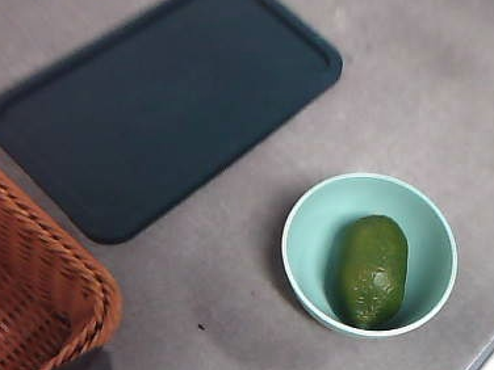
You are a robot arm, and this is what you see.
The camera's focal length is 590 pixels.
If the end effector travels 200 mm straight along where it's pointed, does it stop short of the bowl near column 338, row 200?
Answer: Yes
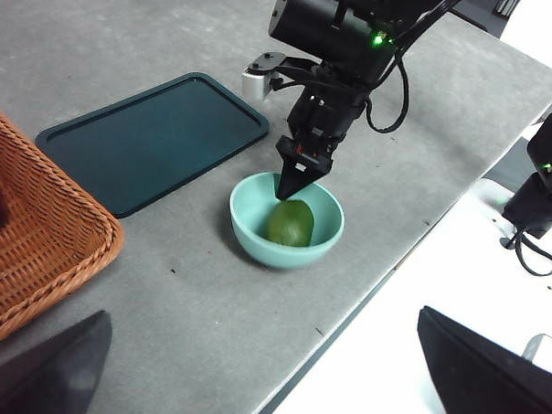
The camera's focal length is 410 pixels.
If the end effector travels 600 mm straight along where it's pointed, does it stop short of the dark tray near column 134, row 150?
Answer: No
